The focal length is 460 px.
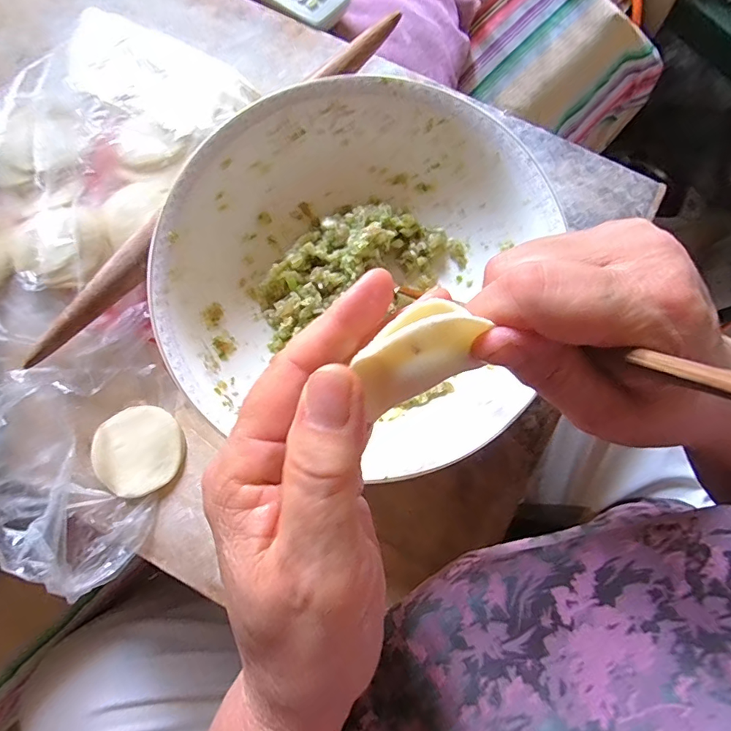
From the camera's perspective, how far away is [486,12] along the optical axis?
41.5cm

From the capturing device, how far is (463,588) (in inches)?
7.57

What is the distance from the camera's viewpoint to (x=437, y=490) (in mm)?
287

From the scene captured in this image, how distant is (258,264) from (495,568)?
22.4 centimetres

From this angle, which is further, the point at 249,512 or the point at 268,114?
the point at 268,114

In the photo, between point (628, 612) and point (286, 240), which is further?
point (286, 240)

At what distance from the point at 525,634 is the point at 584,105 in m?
0.498

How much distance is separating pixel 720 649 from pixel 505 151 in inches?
9.74

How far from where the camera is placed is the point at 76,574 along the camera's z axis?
0.265 meters

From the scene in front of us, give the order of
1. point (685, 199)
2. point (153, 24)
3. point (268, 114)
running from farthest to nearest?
point (685, 199)
point (153, 24)
point (268, 114)

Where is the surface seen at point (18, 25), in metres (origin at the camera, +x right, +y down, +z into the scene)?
(-0.275, -0.270, 0.364)

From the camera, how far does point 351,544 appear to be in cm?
12.2

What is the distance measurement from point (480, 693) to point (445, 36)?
0.456 m

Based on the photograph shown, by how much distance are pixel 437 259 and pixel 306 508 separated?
22.2cm

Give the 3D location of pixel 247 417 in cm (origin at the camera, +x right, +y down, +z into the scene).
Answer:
(-3.6, 1.6, 14.1)

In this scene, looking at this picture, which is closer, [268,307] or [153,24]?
[268,307]

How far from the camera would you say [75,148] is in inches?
12.02

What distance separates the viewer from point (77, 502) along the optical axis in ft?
0.939

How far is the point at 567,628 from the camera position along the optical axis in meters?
0.177

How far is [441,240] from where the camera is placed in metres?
0.296

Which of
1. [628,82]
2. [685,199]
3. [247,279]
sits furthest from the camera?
[685,199]

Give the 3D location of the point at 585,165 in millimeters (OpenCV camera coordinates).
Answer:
(158, -144, 330)

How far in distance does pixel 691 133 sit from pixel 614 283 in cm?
95.6
